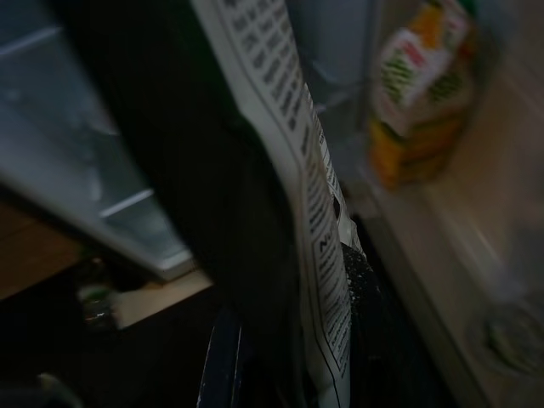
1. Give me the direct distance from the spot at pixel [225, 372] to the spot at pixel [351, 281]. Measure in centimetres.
Approximately 3.2 centimetres.
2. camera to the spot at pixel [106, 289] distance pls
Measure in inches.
Approximately 29.6 inches.
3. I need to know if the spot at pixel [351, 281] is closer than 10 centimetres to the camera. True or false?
True.
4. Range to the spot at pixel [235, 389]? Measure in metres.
Approximately 0.061 metres.
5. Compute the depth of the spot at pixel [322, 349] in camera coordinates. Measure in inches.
Approximately 2.5 inches.
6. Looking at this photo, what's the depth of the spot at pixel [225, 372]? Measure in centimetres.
Approximately 6.3 centimetres.
